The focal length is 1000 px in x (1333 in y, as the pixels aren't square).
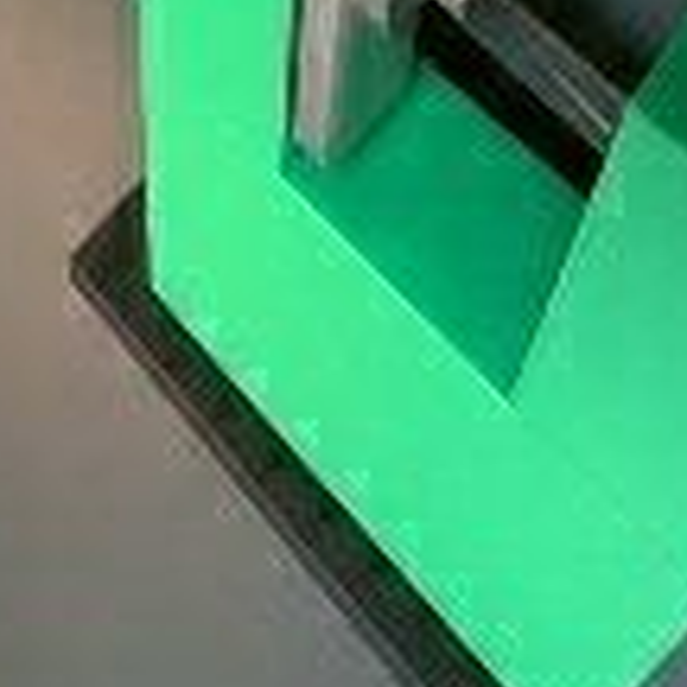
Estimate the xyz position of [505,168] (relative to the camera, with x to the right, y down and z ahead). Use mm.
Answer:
(24, -20, 151)

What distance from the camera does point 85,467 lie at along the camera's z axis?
0.841 feet

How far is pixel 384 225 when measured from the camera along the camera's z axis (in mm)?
144

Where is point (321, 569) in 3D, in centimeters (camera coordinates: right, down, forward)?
(-0.5, 3.1, 18.9)

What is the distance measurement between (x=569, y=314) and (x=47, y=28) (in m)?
0.169

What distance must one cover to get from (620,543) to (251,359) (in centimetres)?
7.1

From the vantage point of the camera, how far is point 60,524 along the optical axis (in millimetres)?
263

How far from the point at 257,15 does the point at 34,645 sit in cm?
18.7

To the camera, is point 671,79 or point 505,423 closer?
point 671,79

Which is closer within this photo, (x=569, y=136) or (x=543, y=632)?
(x=543, y=632)

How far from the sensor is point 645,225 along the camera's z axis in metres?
0.106

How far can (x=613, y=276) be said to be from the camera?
0.112 metres

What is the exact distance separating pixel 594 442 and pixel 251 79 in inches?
2.26

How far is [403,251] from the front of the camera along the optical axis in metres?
0.143

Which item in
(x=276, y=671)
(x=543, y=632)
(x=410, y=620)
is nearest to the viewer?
(x=543, y=632)

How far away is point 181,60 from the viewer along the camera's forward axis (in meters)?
0.147

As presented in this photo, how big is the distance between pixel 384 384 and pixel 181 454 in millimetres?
102

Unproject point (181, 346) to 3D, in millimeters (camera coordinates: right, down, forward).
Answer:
(-33, 0, 200)

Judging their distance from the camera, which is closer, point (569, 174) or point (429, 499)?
point (429, 499)

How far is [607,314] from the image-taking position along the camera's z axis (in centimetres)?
11.6

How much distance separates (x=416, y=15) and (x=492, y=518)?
0.060m

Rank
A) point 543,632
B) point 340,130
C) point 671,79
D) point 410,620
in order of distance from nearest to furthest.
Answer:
point 671,79, point 340,130, point 543,632, point 410,620

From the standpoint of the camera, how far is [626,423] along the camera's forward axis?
123mm
